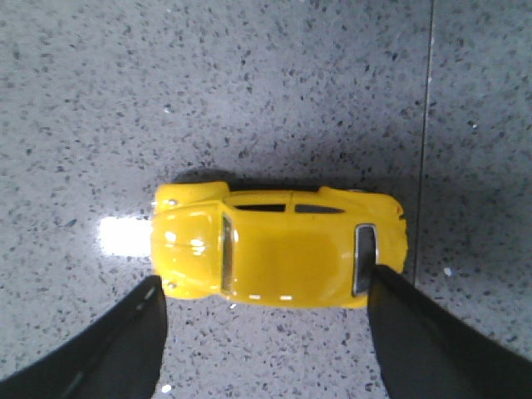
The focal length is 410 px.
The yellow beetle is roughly 1.7 in across.
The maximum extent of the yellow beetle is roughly 4.0 in.
